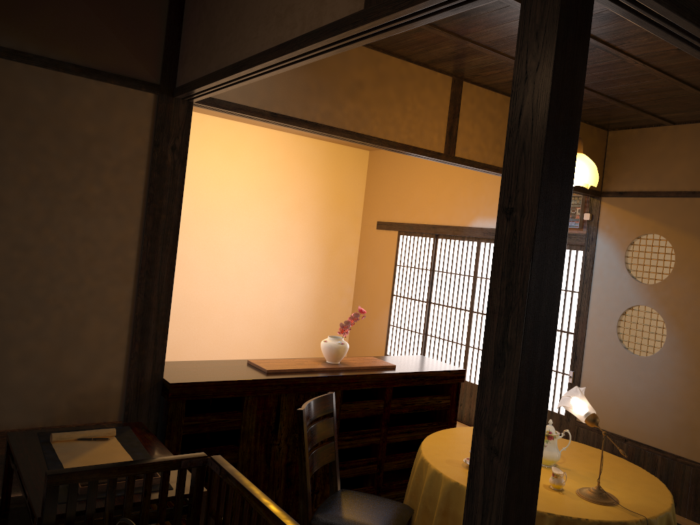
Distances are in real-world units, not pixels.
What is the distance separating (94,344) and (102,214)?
2.13ft

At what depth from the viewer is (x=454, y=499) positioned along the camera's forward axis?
9.69ft

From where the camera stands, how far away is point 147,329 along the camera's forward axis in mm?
3147

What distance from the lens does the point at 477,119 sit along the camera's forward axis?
444cm

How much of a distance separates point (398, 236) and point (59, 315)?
516 centimetres

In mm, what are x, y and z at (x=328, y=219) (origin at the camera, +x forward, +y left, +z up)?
(7976, 283, 341)

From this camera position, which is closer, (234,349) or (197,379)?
(197,379)

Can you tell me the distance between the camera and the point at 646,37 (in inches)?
126

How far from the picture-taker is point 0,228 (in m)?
2.74

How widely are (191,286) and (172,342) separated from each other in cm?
67

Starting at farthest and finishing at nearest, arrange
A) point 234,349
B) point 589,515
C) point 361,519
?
point 234,349 → point 361,519 → point 589,515

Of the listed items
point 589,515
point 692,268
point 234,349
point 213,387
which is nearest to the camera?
point 589,515

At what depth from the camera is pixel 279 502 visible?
11.8ft

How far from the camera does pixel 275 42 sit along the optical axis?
226cm

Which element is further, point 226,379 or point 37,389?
point 226,379

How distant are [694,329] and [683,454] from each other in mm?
968

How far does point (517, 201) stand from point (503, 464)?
1.78ft

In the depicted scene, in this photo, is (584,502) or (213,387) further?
(213,387)

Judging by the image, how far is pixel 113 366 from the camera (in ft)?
10.1

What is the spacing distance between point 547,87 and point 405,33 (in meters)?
2.49

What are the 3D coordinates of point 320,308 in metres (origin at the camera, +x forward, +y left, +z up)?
(8.00, 0.39, -0.84)

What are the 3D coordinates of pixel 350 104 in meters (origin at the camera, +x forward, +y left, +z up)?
(3.79, 0.00, 0.88)

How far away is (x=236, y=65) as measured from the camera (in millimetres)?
2514
